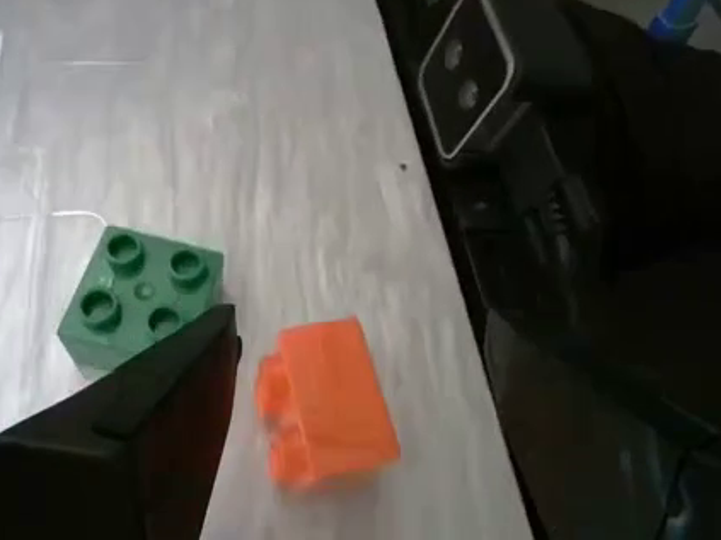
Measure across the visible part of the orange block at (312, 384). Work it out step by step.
Physical size ~ 3.3 cm
Endpoints: (296, 325), (340, 479)
Size in the image = sqrt((340 - 296)**2 + (479 - 325)**2) = 160 px
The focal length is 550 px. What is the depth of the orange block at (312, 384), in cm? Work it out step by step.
Distance from the camera = focal length * physical size / size in the image = 550 * 3.3 / 160 = 11.3 cm
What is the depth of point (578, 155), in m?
0.152
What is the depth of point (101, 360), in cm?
13.3
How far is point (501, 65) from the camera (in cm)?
15.3
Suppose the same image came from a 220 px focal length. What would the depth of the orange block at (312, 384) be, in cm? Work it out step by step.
Distance from the camera = focal length * physical size / size in the image = 220 * 3.3 / 160 = 4.5 cm
